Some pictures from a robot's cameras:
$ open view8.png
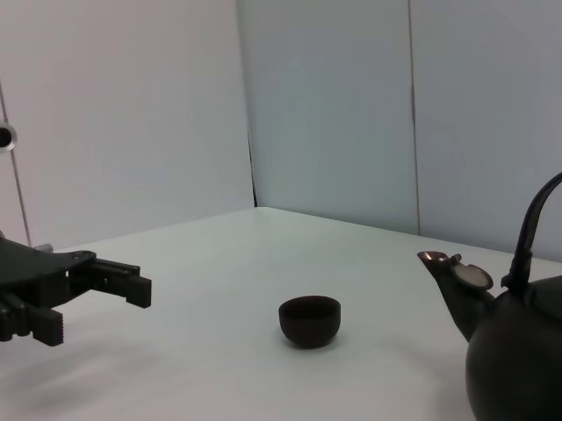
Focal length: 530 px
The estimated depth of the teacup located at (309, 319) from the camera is 0.46 meters.
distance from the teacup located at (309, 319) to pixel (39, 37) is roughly 0.60 meters
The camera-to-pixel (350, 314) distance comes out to 0.49 meters.
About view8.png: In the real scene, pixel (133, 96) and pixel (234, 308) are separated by 0.48 meters, point to point.
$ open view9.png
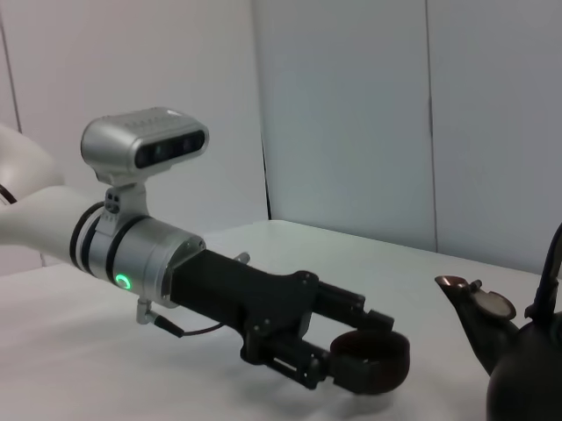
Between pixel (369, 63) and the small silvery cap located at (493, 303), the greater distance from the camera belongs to pixel (369, 63).
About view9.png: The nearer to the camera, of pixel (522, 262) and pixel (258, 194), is pixel (522, 262).
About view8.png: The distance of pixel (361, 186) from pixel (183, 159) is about 0.33 meters.
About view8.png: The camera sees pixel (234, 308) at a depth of 0.52 meters.
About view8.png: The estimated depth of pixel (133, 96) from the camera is 0.86 meters.
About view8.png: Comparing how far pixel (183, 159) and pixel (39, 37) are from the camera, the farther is pixel (183, 159).
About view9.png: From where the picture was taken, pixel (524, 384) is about 0.25 meters away.
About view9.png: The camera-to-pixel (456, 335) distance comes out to 0.46 meters.
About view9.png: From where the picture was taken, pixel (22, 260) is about 0.79 meters away.
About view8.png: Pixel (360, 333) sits 0.45 meters from the camera.
